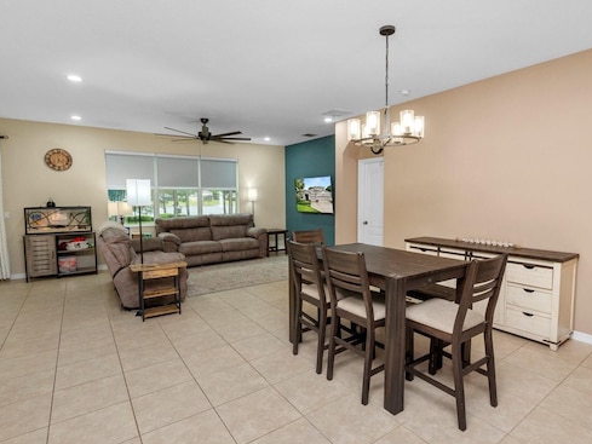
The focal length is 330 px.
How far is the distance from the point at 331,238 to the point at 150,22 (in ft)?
16.8

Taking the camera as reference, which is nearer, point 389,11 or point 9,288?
point 389,11

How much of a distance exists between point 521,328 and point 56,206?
7199mm

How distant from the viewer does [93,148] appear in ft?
21.4

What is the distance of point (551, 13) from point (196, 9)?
2.50m

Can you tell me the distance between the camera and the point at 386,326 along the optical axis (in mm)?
2004

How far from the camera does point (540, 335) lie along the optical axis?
9.01 feet

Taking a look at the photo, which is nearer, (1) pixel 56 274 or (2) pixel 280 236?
(1) pixel 56 274

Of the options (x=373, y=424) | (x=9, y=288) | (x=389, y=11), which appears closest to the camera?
(x=373, y=424)

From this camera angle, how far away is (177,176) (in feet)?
24.3

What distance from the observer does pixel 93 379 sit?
8.59 feet

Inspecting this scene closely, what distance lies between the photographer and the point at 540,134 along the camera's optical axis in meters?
3.02

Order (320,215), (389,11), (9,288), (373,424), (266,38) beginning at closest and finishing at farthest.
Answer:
(373,424)
(389,11)
(266,38)
(9,288)
(320,215)

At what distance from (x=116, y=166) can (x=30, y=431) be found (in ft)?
18.1

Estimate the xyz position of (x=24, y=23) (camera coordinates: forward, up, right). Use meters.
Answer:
(2.69, 1.48, -2.00)

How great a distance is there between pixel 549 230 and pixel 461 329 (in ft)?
6.34

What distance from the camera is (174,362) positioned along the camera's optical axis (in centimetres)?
281

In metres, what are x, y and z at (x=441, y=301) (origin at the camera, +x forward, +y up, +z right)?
(2.26, -0.57, 1.03)

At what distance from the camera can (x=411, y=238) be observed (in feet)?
13.9

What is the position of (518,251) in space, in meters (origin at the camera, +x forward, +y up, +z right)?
(3.02, -0.28, 2.16)

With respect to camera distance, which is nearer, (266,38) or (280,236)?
(266,38)

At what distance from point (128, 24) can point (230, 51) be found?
2.60 ft

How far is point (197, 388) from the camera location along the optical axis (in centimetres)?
241
